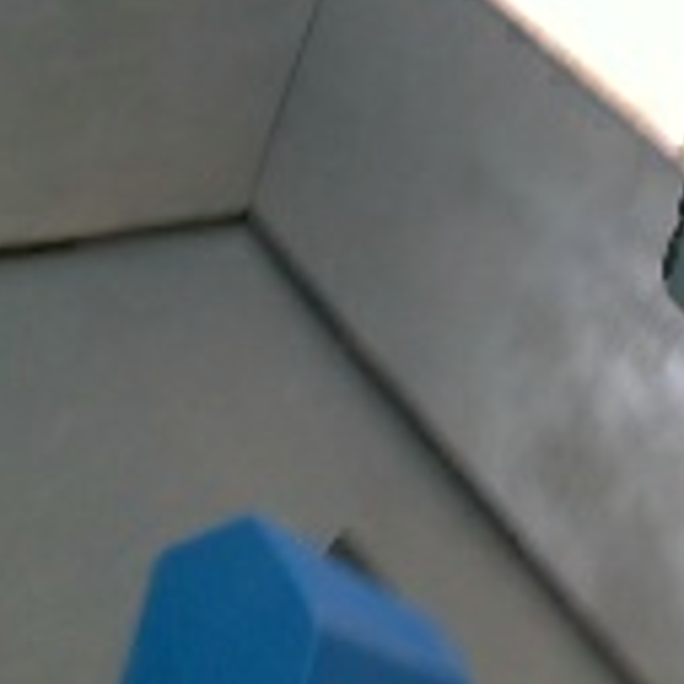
**Question:** Find the distance between the point at (449, 503) and the camera. No need to be exact.
**Answer:** Roughly 46 centimetres.

**Question:** Find the distance between the point at (584, 331) and the camera. No need to be exact.
**Answer:** Roughly 48 centimetres.

**Question:** Find the distance between the point at (358, 498) and the camera. No need to be exact.
**Answer:** Roughly 44 centimetres.

**Question:** Find the distance between the point at (643, 288) and the camera. No need to be exact.
**Answer:** Roughly 48 centimetres.

**Question:** Find the distance between the point at (654, 45) and the camera. No need to be exact.
**Answer:** Roughly 59 centimetres.

